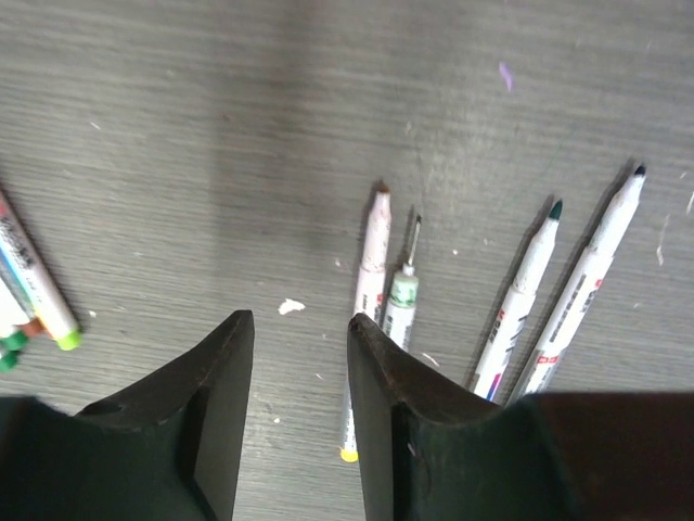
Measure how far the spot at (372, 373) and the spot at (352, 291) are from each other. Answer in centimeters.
The Euclidean distance from the spot at (372, 373) to the spot at (352, 291) measures 9.4 cm.
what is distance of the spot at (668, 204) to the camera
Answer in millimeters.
Seen from the camera, the spot at (668, 204) lies at a depth of 178 mm.
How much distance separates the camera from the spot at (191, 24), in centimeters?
The distance between the lens and the spot at (191, 24) is 14.2 cm.
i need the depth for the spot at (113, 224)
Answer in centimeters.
Looking through the camera, the spot at (113, 224) is about 16.9 cm away.
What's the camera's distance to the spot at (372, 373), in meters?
Measured from the camera, the spot at (372, 373) is 0.094 m away.
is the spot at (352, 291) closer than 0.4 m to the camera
Yes.
